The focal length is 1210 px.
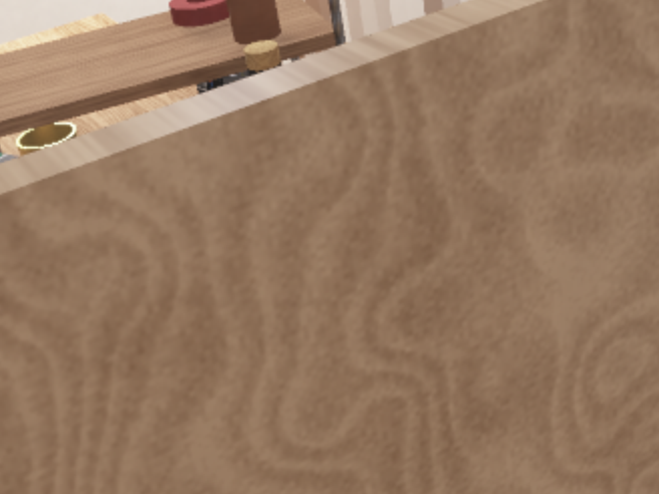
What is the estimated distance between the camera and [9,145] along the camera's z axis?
1.77 meters

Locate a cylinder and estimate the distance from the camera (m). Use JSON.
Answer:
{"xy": [252, 5], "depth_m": 1.152}

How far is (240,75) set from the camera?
153.3 centimetres

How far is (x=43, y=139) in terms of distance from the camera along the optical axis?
153.0cm

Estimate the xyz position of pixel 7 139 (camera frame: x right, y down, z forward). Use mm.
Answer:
(-480, -160, 1791)

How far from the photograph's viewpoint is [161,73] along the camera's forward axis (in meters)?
1.14

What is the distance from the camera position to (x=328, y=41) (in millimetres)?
1168

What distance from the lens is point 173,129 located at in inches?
13.09

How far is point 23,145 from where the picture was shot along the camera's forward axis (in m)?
1.51

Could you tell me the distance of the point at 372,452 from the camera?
0.41 meters
